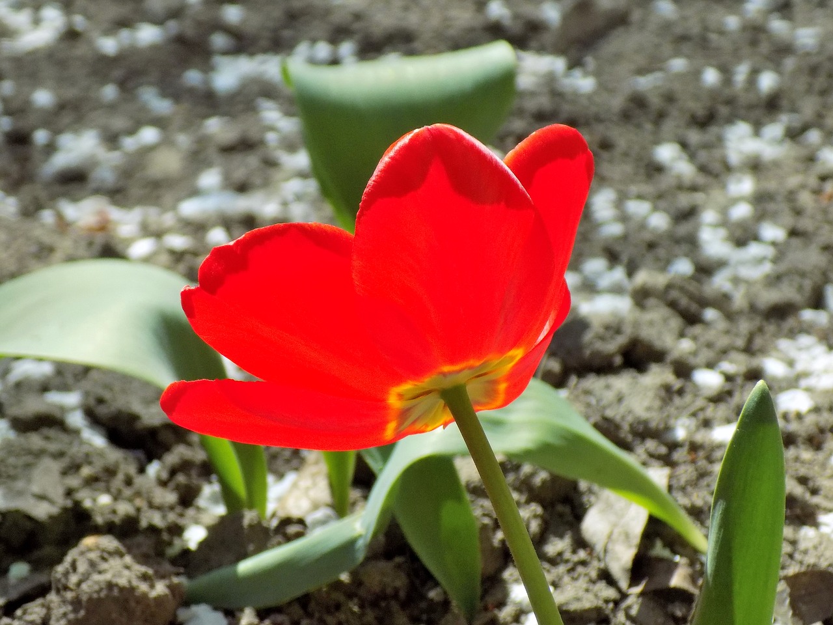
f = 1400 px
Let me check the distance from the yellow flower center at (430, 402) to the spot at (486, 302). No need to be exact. The real-world distance between the yellow flower center at (430, 402) and the spot at (486, 302) is approximately 3 cm.
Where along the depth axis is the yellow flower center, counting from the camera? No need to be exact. From the lens, the yellow flower center is about 28 cm away.
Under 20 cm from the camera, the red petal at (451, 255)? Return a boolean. false
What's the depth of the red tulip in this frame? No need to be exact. The red tulip sits 25 cm from the camera.
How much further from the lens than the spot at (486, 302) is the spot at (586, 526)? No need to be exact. Measured from the camera, the spot at (586, 526) sits behind the spot at (486, 302) by 15 cm.
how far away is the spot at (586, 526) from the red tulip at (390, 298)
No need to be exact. From the red tulip at (390, 298) to the spot at (586, 526) it is 17 cm.
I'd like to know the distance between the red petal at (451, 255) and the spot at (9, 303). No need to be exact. The segment joining the red petal at (451, 255) and the spot at (9, 303) has a length of 17 cm.
